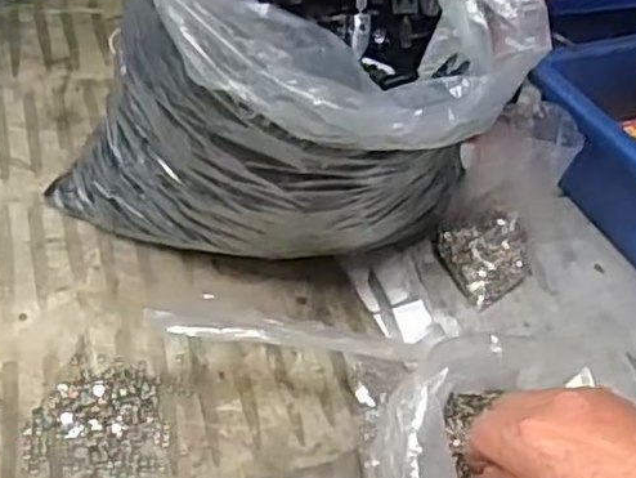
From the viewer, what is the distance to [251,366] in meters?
0.455

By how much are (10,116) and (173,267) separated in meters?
0.171

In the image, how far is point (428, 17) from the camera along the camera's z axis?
420 millimetres

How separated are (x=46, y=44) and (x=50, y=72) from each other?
33 mm

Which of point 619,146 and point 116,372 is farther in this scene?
point 619,146

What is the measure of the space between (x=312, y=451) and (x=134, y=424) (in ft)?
0.288

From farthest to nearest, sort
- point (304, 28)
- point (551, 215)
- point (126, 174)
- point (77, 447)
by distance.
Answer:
point (551, 215) > point (126, 174) > point (77, 447) > point (304, 28)

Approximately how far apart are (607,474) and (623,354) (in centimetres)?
15.8

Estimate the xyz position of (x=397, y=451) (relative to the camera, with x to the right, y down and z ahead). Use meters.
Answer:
(0.034, 0.091, 0.373)

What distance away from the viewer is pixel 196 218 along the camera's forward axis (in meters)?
0.444

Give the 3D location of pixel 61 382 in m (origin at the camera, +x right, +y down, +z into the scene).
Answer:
(-0.130, 0.072, 0.435)

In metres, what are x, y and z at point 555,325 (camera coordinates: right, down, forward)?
(0.137, 0.050, 0.502)

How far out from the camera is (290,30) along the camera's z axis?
0.334 metres

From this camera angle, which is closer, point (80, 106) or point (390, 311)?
point (390, 311)

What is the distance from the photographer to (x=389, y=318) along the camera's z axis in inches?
19.28

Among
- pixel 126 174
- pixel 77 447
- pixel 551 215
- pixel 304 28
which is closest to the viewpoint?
pixel 304 28

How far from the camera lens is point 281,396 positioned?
17.51 inches

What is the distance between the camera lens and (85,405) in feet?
1.375

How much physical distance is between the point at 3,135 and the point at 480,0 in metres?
0.321

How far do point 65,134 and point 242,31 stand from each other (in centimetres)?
27.0

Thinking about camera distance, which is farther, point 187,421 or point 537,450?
point 187,421

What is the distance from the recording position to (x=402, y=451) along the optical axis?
371mm

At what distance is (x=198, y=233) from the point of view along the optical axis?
0.457m
